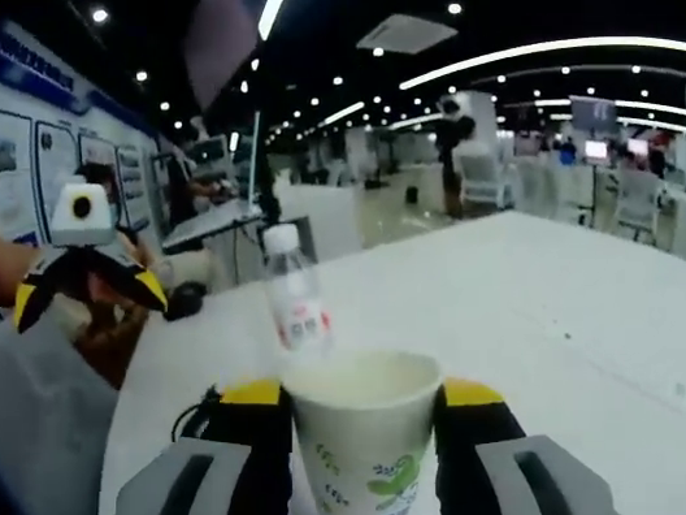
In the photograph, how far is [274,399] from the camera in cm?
8.5

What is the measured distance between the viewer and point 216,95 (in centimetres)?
69.3

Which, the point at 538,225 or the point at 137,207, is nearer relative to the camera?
the point at 538,225

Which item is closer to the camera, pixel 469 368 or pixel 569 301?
pixel 469 368

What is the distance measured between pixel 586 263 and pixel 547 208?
2.681m

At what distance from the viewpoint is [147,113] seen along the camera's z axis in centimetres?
322.9

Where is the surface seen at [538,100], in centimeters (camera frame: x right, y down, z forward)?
(339.0, -280.9, 337.1)

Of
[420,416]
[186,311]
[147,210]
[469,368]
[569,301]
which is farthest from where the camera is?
[147,210]

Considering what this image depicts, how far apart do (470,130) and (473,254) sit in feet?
8.727

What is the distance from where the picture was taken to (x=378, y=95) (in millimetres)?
4500

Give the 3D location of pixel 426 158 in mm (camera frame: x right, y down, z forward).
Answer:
(1549, -1874, 4775)

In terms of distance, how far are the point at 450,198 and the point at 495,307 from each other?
3382 mm

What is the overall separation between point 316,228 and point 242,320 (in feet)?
5.388

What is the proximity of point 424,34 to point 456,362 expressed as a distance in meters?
3.508

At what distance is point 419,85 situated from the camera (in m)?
4.421

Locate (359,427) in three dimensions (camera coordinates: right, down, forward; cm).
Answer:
(0.4, 5.3, 7.4)

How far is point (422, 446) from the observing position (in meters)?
0.082

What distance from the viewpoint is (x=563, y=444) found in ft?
0.459

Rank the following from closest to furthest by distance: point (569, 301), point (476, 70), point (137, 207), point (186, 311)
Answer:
point (569, 301) < point (186, 311) < point (137, 207) < point (476, 70)

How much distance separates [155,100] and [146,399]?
457.5 cm

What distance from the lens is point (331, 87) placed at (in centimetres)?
435.8

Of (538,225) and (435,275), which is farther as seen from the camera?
(538,225)

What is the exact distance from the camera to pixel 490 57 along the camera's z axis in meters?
2.962
